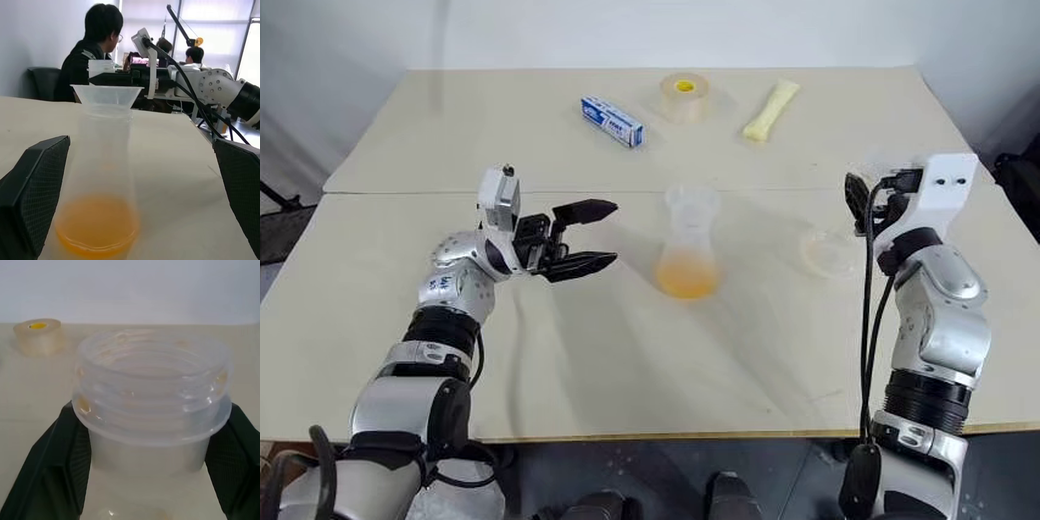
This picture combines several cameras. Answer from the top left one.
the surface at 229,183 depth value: 8.7 centimetres
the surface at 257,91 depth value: 32.5 centimetres
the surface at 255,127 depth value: 33.9 centimetres
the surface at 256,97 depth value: 32.3 centimetres
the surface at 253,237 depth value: 7.1 centimetres
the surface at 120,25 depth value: 103.2 centimetres
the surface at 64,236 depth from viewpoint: 20.8 centimetres
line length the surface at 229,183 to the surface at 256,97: 28.8 centimetres
